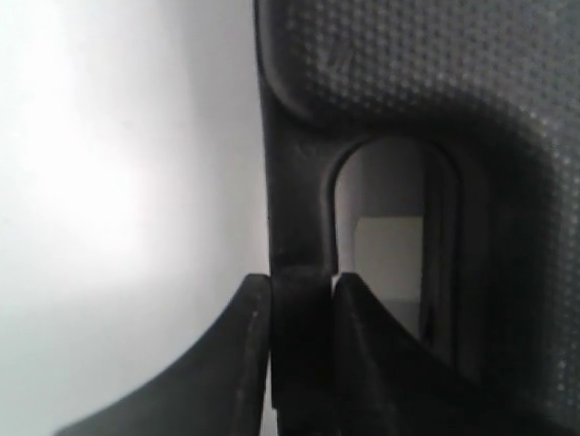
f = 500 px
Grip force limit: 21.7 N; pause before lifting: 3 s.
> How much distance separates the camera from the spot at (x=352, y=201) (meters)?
roughly 0.152m
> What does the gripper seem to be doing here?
It seems to be gripping, or about to grip, the dark strip along the edge of the textured object.
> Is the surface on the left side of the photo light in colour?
Yes, the surface on the left is pale white or light grey.
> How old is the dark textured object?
The photo can't show how old it is.
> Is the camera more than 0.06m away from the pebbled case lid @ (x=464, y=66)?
yes
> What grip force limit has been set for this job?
The grip force limit is set to 21.7 N.
